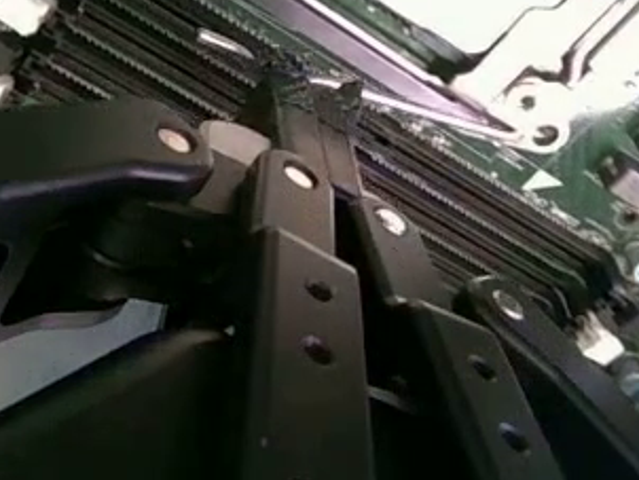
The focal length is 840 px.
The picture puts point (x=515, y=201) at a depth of eight inches.
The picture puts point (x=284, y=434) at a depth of three inches.
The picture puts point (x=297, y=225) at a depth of four inches.
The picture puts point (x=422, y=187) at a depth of eight inches.
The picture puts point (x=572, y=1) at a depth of six inches.
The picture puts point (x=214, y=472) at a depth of three inches.
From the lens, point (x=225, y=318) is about four inches away.
